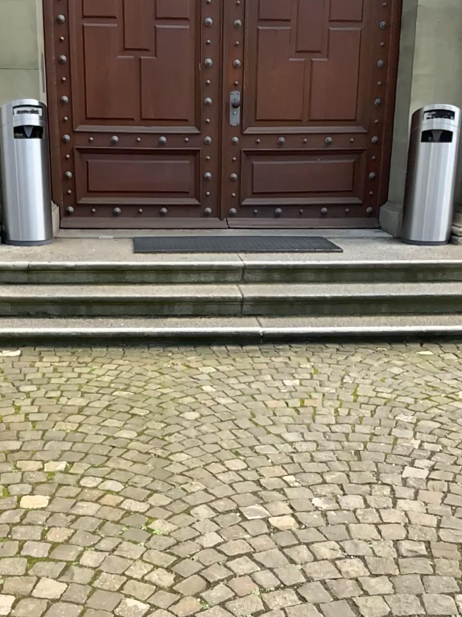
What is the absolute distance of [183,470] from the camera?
3.13 meters

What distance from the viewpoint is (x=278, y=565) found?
250cm

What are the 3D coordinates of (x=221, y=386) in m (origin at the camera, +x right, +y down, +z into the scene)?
(-0.05, 0.39, 4.05)

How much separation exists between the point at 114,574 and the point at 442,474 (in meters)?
1.36

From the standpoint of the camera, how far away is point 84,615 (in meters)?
2.21

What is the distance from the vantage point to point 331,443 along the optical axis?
3.39m

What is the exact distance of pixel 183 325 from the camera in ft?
15.7

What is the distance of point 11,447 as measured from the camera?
10.8 feet

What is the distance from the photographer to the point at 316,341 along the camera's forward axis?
4.75 metres

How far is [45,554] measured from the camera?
2506 millimetres

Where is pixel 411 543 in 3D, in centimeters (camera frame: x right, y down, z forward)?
(59, 76, 262)

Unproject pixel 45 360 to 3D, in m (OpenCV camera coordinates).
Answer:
(-1.03, 0.29, 4.45)

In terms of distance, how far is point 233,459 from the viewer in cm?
324
